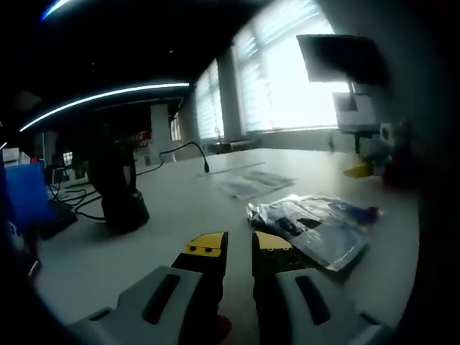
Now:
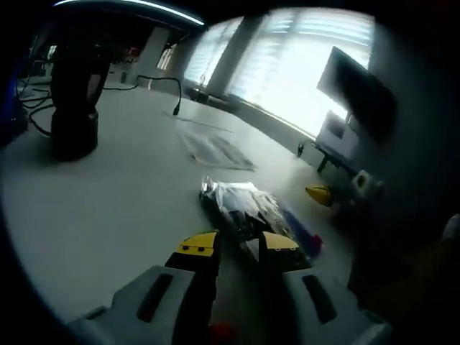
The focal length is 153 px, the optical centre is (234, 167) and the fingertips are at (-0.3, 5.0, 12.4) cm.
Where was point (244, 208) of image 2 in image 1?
[287, 213]
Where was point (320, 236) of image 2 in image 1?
[375, 205]
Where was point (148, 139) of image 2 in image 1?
[191, 199]
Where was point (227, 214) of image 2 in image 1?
[274, 224]
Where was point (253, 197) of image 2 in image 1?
[295, 203]
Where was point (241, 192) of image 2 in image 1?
[283, 204]
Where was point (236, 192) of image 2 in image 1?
[278, 206]
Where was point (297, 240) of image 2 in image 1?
[349, 219]
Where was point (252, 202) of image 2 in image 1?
[295, 207]
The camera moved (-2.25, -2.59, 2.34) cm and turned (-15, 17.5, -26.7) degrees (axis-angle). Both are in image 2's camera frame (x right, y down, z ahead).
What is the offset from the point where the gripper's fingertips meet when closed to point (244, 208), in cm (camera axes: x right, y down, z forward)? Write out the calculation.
Same point in image 1: (287, 213)
Lens distortion: too large to triangulate
Estimated depth ≈ 17.2 cm
Right of the camera = (x - centre x) * depth / focal length = (244 - 234) * 17.2 / 153 = 1.1 cm
Down from the camera = (y - centre y) * depth / focal length = (208 - 167) * 17.2 / 153 = 4.6 cm
Offset = (right, down, depth) - fingertips = (1.1, 4.6, 17.2) - (-0.3, 5.0, 12.4) = (1.4, -0.4, 4.8) cm
Between the fingers? no
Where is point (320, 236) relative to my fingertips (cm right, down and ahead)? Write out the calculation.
Same point in image 1: (375, 205)
Lens distortion: too large to triangulate
Estimated depth ≈ 21.0 cm
Right of the camera ≈ 14.6 cm
Down from the camera ≈ 11.6 cm
Offset = (right, down, depth) - fingertips = (14.6, 11.6, 21.0) - (-0.3, 5.0, 12.4) = (14.9, 6.6, 8.6) cm
Between the fingers? no
